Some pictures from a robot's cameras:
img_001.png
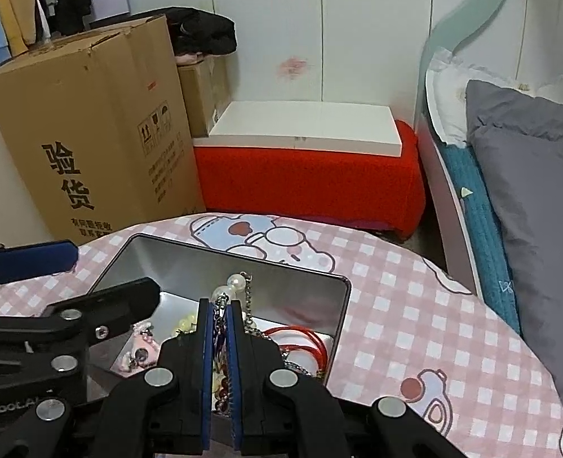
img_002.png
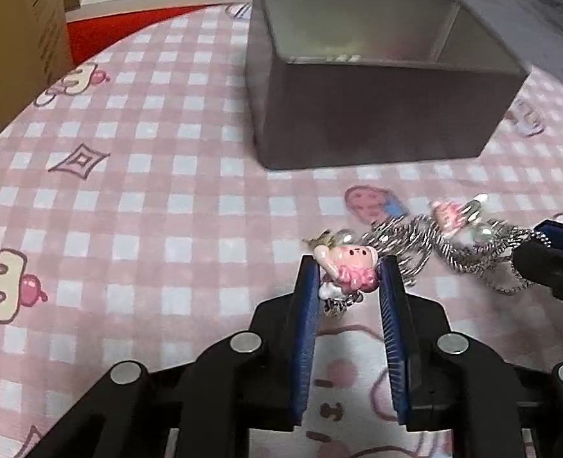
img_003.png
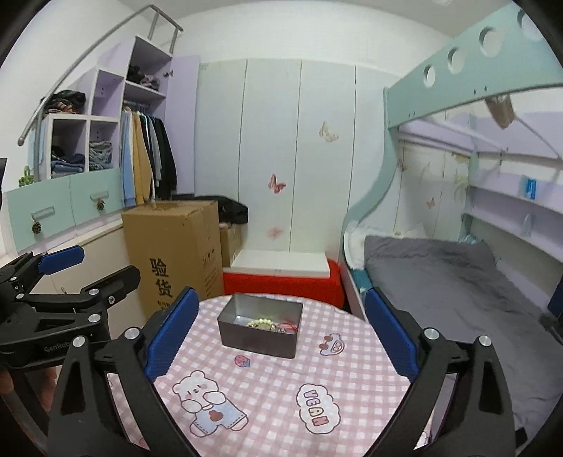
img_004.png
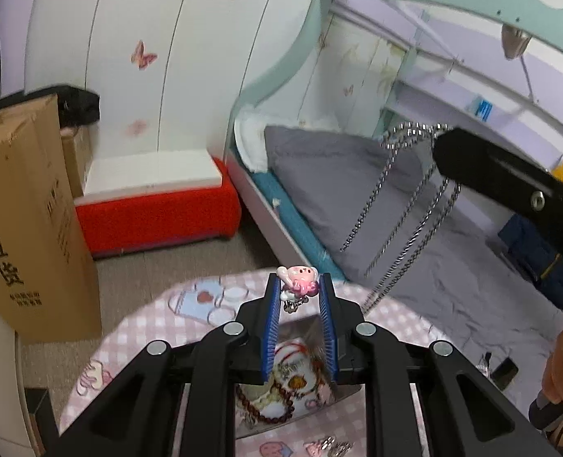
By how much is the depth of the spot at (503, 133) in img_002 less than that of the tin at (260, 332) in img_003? 3.5 inches
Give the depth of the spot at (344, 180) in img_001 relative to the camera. 42.7 inches
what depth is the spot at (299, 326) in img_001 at 9.1 inches
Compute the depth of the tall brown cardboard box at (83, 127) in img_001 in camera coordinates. 26.2 inches
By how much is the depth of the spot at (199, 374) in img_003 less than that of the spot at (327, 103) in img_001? 38.1 inches
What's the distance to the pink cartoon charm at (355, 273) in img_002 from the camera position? 4.9 inches
